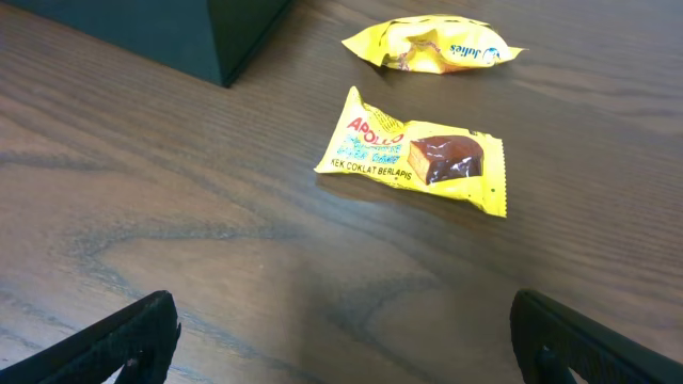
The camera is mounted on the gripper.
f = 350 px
Q1. Where does the yellow packet at x=442, y=160 sit, left or right, with respect to the gripper?
A1. right

Q2. how far ahead of the gripper tips is the yellow packet at x=442, y=160 along its axis
I need it in cm.
A2. 11.3

